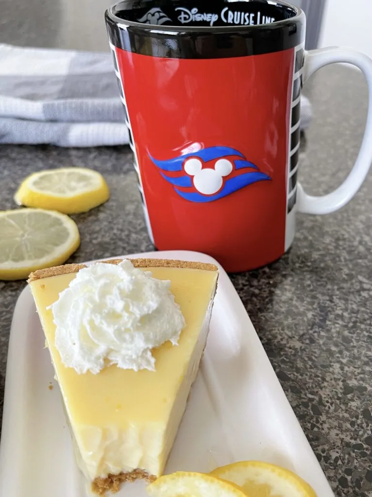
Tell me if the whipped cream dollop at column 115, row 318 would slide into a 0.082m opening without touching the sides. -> Yep.
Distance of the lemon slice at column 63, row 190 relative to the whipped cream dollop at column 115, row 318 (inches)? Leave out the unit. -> 5.8
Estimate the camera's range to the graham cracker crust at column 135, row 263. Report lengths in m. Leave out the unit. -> 0.329
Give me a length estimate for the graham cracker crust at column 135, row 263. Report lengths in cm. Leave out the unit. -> 8.6
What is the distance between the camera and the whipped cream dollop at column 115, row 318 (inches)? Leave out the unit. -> 11.4
